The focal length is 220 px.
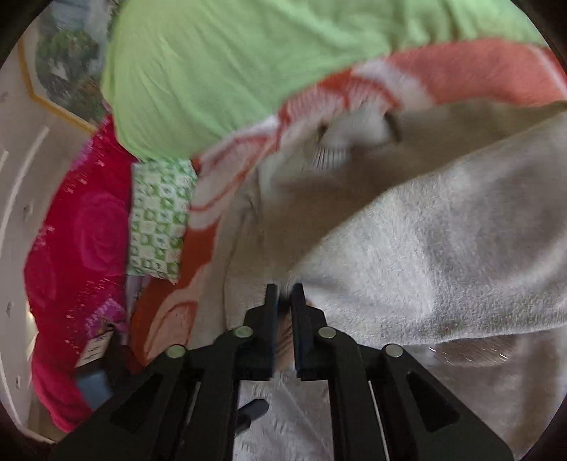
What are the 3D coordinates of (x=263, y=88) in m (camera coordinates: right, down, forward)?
(-0.029, -0.243, 0.307)

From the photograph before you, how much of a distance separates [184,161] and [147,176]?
13.0cm

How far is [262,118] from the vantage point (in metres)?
0.39

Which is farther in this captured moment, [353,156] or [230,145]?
[230,145]

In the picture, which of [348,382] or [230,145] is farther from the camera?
[230,145]

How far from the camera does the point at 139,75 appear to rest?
0.941ft

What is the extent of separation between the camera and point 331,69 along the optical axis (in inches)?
9.50

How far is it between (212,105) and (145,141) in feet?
1.01

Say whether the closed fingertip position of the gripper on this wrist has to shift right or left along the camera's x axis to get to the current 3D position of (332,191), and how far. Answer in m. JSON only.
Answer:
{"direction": "right", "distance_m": 0.057}

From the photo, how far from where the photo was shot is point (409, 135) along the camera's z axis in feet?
0.58

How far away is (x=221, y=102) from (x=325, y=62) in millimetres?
212

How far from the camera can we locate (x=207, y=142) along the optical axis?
1.604ft

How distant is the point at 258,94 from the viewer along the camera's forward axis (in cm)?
32.4

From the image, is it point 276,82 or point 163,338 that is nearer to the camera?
point 276,82

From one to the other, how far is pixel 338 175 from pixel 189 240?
18.71 inches

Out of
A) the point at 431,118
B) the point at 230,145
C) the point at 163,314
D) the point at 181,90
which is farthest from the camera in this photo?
the point at 163,314

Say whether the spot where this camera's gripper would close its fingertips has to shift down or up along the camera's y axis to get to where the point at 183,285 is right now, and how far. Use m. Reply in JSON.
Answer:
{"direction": "down", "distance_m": 0.102}

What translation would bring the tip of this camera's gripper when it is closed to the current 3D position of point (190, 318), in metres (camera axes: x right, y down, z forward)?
(-0.211, 0.160, 0.316)

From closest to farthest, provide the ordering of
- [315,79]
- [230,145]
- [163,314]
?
[315,79], [230,145], [163,314]

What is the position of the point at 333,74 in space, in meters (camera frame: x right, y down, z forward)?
(0.076, -0.231, 0.249)

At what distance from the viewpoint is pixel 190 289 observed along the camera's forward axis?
1.624 ft

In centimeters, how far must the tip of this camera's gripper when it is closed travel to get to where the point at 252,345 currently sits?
5.9

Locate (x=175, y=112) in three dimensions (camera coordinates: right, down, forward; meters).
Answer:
(-0.230, -0.262, 0.382)

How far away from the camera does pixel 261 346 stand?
71 millimetres

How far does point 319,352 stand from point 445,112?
26.1 centimetres

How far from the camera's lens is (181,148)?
529 mm
